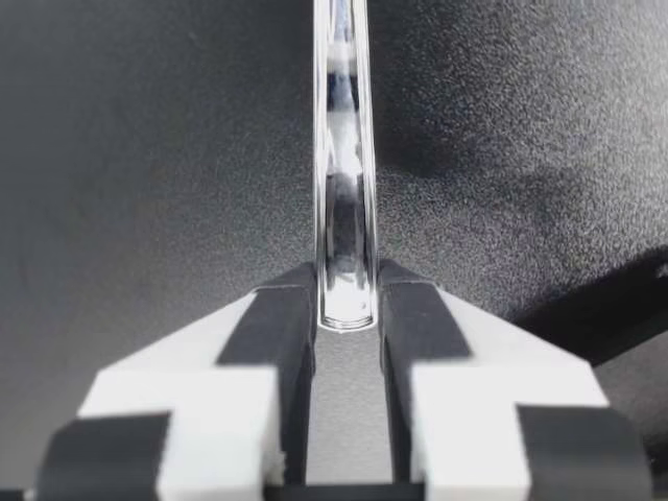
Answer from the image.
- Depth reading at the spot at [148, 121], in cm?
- roughly 19.4 centimetres
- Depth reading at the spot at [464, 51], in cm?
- roughly 17.0 centimetres
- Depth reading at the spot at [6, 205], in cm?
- roughly 21.5 centimetres
